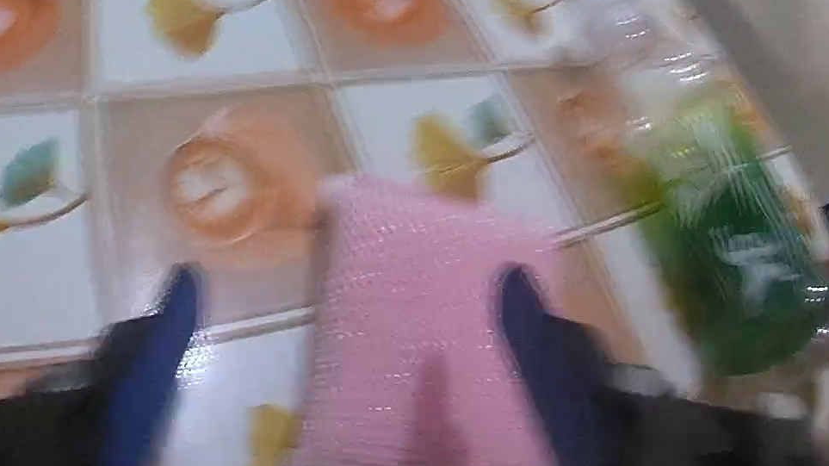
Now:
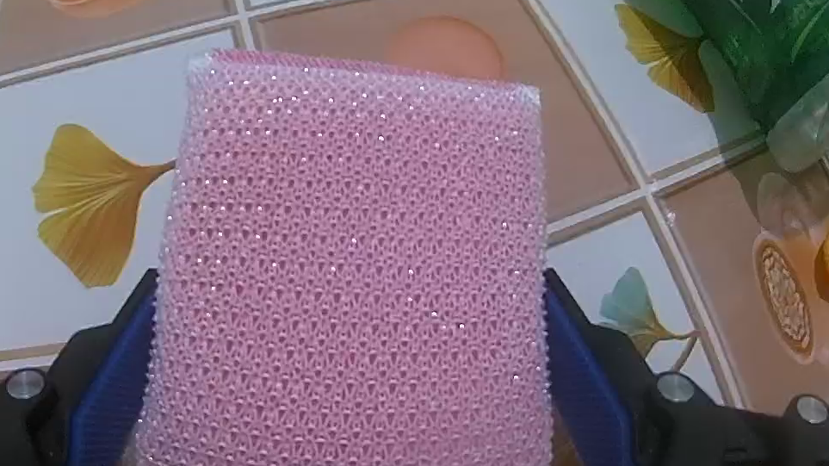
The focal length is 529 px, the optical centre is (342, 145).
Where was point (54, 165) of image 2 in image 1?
[256, 444]
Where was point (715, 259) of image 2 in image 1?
hidden
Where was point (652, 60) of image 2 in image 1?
[668, 308]
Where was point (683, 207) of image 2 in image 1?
hidden
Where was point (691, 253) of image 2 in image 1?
hidden
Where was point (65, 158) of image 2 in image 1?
[267, 437]
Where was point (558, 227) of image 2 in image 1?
hidden
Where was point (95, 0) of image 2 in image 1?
[242, 244]
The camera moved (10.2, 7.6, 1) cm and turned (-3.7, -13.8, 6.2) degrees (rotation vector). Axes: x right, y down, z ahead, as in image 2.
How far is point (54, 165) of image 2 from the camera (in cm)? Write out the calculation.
Same point in image 1: (256, 444)
Lens distortion: too large to triangulate
Depth ≈ 13.8 cm
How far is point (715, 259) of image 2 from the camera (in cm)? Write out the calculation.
Same point in image 1: hidden, so can't triangulate
Depth ≈ 12.5 cm
